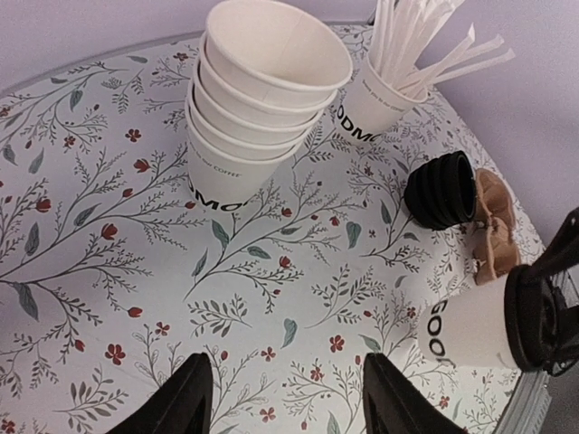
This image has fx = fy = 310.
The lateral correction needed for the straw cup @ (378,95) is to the right.
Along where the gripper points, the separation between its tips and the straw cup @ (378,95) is 276 mm.
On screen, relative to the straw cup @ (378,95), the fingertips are lower.
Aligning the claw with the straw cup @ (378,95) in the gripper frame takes 99 mm right and 69 mm up.
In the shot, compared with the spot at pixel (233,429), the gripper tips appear higher.
